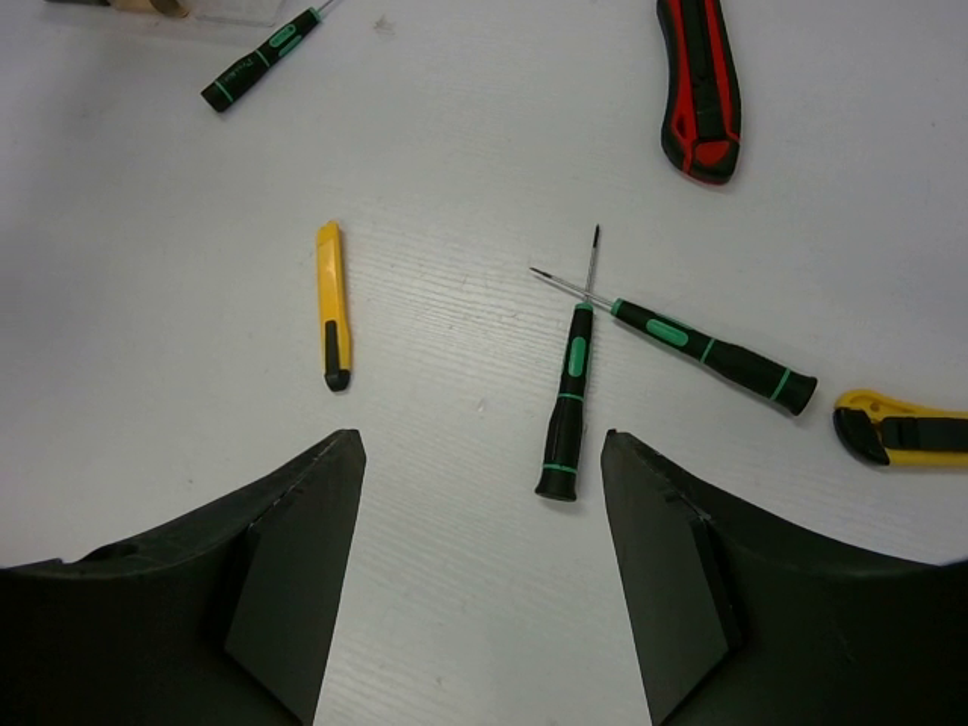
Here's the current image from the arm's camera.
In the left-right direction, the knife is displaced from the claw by 84 millimeters to the left.
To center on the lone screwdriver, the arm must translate left.
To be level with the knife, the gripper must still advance 159 millimeters.
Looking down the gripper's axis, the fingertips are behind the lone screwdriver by 329 millimeters.
